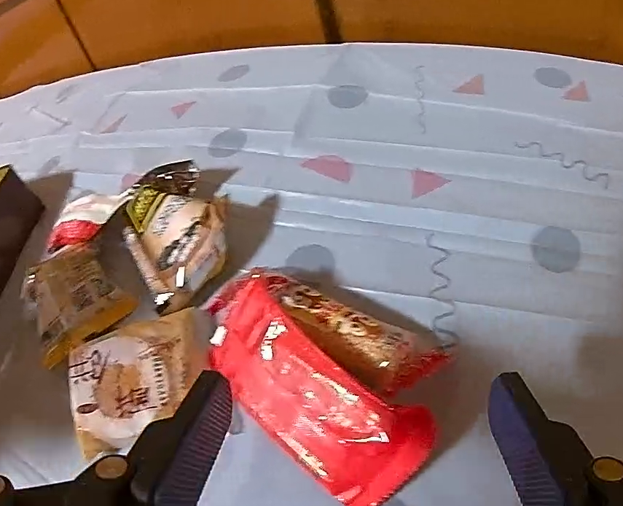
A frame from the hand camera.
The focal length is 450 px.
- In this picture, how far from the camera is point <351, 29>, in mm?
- It's 400 mm away.
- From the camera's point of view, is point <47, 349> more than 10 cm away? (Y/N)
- Y
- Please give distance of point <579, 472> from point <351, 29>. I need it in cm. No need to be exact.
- My estimate is 42 cm.
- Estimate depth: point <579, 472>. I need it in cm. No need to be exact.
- That's 7 cm.
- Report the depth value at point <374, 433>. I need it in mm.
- Its depth is about 157 mm.
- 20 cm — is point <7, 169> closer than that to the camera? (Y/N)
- N
